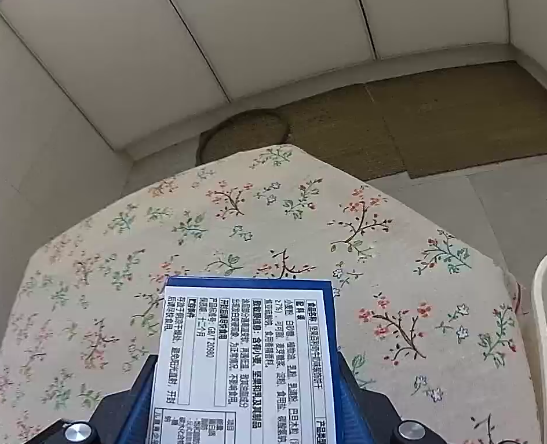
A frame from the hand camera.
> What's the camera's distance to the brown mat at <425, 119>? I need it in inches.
Approximately 29.7 in.
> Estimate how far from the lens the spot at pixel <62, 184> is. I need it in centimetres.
I'd estimate 78.6 cm.
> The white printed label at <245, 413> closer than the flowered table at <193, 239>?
yes
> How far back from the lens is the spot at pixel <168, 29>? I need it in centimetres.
Approximately 75.0 cm.
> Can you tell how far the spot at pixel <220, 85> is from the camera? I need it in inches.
Roughly 35.0 in from the viewpoint.
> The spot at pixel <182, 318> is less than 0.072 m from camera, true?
no
